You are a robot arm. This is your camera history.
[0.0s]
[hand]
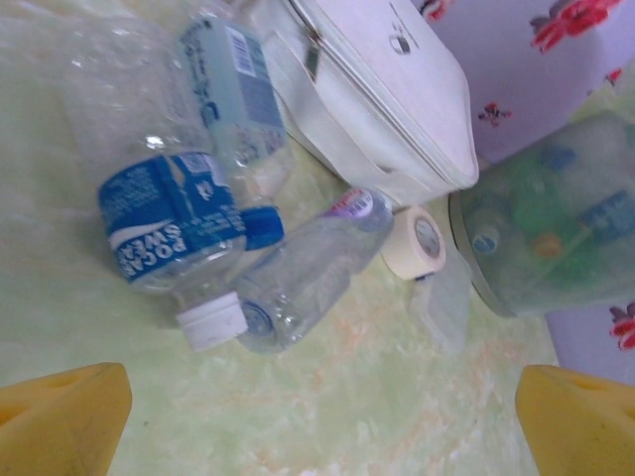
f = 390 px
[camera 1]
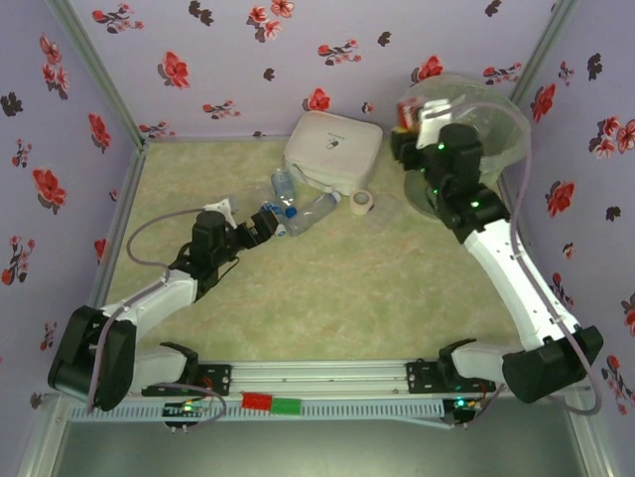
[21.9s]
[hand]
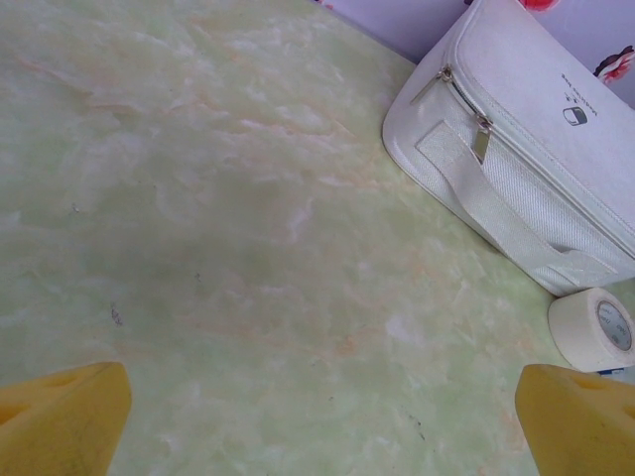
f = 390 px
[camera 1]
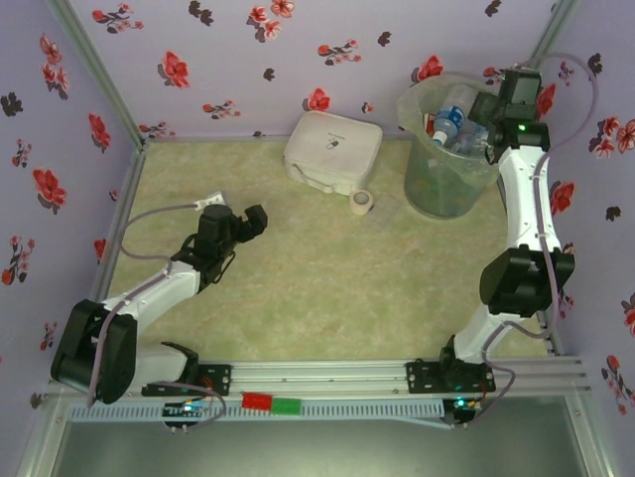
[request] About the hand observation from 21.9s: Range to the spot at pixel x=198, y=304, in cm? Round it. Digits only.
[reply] 21
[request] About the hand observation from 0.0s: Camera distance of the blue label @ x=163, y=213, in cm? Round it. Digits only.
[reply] 17
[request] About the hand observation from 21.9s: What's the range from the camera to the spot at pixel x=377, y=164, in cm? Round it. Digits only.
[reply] 33
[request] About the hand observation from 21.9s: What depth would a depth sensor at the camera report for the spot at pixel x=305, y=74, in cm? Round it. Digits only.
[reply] 34
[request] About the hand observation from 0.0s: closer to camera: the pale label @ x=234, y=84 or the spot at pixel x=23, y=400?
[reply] spot at pixel x=23, y=400
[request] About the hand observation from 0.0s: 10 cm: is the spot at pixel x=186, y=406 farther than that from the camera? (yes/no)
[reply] Yes.
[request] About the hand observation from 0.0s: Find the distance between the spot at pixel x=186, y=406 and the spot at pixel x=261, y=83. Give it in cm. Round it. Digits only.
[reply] 20
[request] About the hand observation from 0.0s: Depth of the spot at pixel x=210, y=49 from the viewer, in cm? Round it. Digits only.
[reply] 23
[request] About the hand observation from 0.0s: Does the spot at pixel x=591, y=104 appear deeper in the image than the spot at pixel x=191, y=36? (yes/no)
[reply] Yes.
